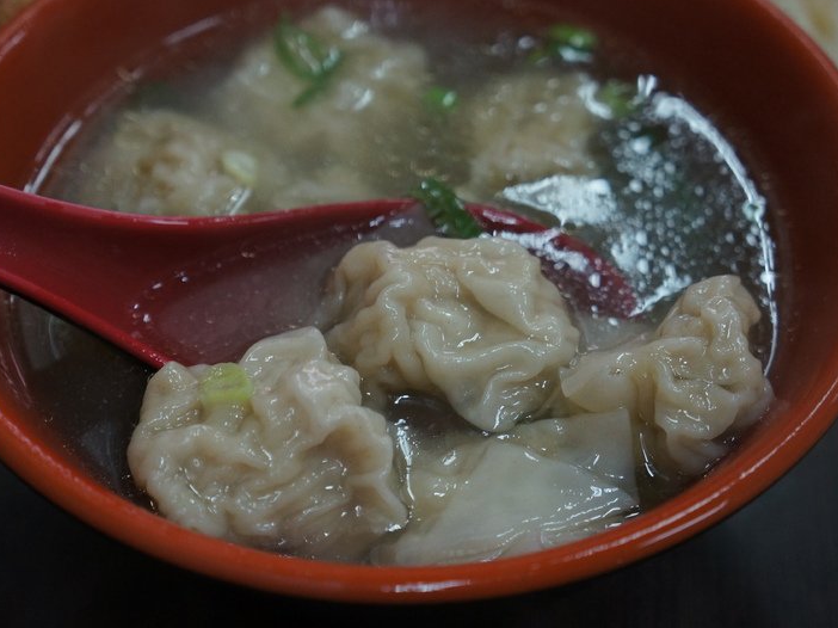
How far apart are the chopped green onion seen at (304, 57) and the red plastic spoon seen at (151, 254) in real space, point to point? 0.067 m
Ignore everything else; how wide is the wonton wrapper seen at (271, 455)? 0.036 m or so.
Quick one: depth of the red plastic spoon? 0.185 m.
